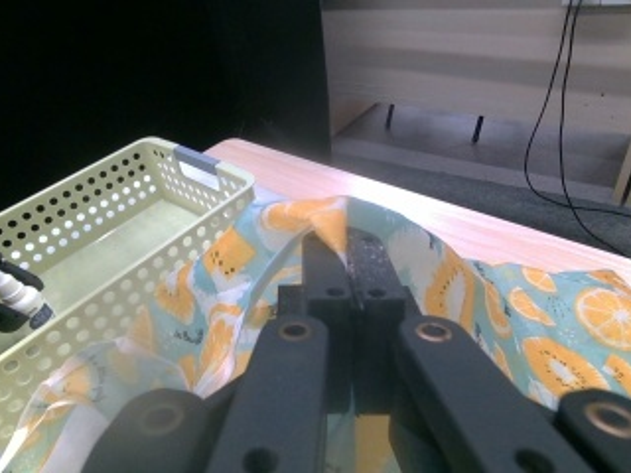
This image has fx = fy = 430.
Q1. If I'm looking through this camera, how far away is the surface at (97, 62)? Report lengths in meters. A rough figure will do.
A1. I'd say 1.01 meters.

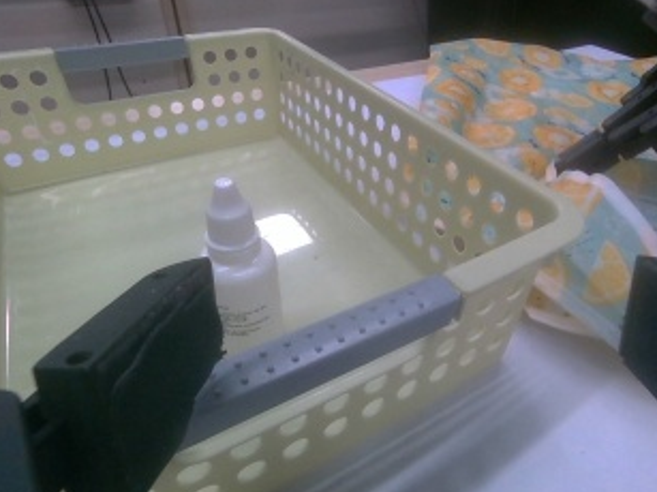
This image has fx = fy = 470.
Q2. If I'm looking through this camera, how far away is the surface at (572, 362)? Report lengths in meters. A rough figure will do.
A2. I'd say 0.21 meters.

